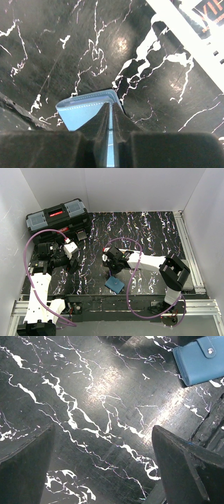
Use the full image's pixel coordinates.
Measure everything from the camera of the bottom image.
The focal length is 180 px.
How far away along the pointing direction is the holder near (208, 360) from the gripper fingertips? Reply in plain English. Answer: The holder near (208, 360): 7.4 inches.
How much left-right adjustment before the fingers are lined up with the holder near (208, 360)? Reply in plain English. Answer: Maybe 7.4 inches to the right.
